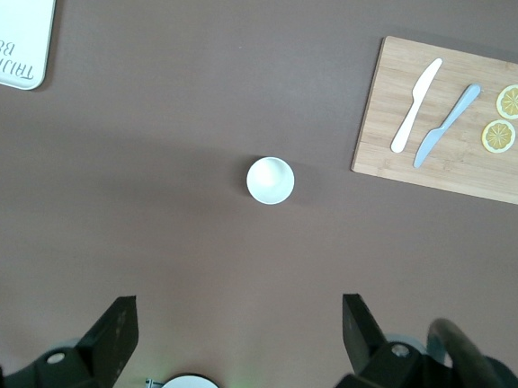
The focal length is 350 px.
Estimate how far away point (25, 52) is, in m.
0.595
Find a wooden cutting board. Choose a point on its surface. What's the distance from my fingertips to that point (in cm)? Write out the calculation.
Where the fingertips would meet: pixel (239, 300), depth ~ 16.4 cm
Wooden cutting board: pixel (459, 165), depth ~ 62.7 cm
Ahead = object depth - fingertip depth = 62.7 - 16.4 = 46.3 cm
Right of the fingertips ~ 36.9 cm
Down from the fingertips ~ -7.5 cm
Straight-line distance = sqrt(ahead**2 + right**2 + down**2) = sqrt(46.3**2 + 36.9**2 + (-7.5)**2) = 59.7 cm
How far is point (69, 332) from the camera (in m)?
0.694
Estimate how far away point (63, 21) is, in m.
0.590
